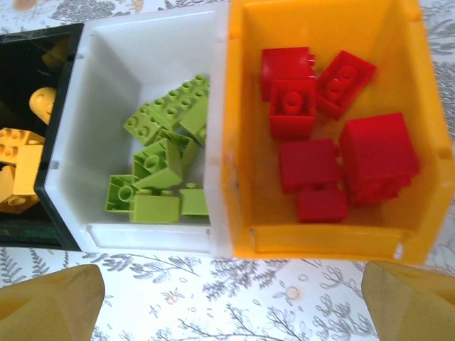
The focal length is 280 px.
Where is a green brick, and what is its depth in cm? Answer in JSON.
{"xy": [157, 165], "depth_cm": 20.4}
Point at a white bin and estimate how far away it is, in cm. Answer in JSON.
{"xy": [133, 58], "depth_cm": 24.9}
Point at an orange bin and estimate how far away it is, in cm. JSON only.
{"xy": [382, 31], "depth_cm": 19.7}
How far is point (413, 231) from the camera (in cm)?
16.1
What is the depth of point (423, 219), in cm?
15.1
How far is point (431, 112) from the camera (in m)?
0.149
